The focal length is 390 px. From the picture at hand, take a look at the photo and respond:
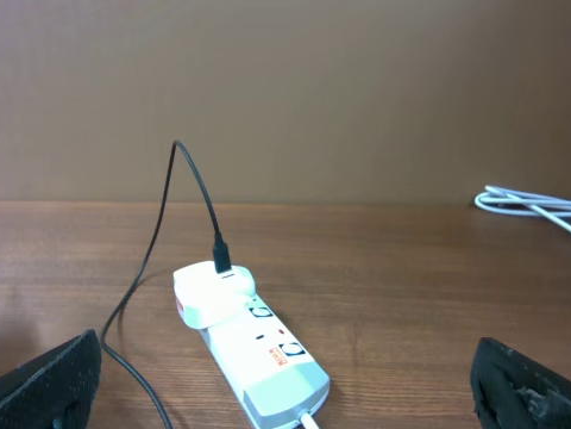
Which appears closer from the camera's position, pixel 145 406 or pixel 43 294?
pixel 145 406

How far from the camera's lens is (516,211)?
0.62 m

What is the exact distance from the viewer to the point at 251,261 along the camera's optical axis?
1.594ft

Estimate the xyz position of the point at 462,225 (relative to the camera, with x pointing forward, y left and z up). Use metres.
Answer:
(0.577, -0.266, -0.017)

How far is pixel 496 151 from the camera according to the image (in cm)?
61.8

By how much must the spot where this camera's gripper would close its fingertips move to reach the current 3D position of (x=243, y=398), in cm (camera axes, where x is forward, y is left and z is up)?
(19.3, 3.2, -10.3)

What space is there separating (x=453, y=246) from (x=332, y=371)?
288 millimetres

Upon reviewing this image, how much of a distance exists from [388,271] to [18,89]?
1.968ft

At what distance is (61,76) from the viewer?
22.53 inches

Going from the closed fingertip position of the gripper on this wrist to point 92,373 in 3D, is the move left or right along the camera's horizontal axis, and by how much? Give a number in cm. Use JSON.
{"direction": "left", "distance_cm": 4.6}

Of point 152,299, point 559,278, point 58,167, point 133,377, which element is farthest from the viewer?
point 58,167

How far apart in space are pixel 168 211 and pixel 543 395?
1.961 ft

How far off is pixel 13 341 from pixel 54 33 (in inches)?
16.83

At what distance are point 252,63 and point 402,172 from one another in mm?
293

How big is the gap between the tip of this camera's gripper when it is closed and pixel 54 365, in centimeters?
5.0

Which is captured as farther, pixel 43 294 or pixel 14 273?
pixel 14 273

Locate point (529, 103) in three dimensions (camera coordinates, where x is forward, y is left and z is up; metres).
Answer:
(0.583, -0.374, 0.170)

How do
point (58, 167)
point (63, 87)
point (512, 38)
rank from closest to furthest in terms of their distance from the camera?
point (512, 38) < point (63, 87) < point (58, 167)

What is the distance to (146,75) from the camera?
57.0 cm

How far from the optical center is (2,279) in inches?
17.54

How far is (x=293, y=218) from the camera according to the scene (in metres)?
0.60

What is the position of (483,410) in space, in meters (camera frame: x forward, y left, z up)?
(0.089, -0.046, -0.046)

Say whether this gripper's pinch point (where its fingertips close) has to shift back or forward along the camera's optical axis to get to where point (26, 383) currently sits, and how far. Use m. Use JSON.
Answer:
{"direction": "back", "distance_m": 0.026}

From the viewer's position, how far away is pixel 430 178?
63.9cm

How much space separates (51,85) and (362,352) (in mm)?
576

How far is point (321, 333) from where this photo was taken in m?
0.37

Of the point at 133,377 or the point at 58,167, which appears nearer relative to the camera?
the point at 133,377
